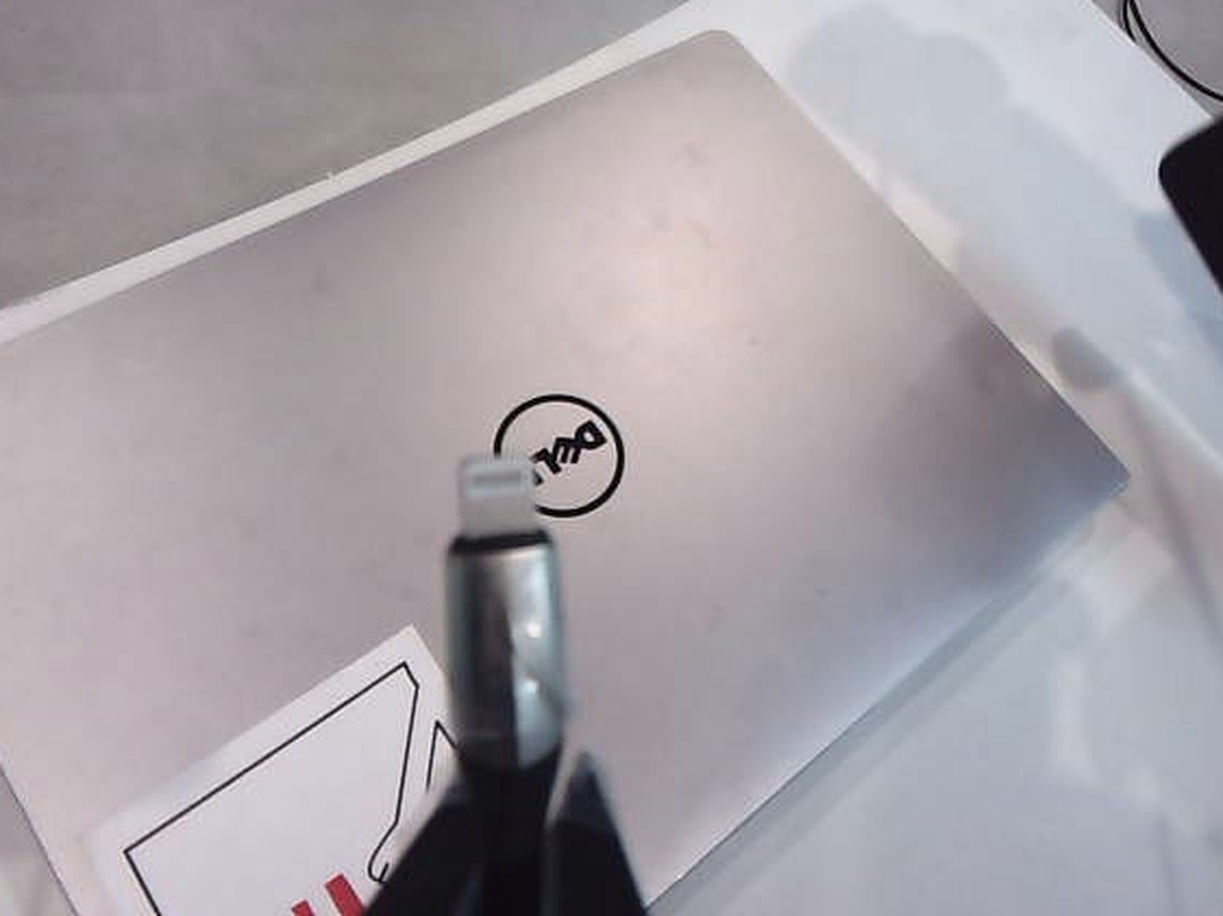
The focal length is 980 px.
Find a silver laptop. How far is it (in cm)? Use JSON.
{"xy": [186, 503], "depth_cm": 27.4}
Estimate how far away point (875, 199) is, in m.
0.37
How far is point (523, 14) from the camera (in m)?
1.33
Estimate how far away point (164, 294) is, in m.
0.30
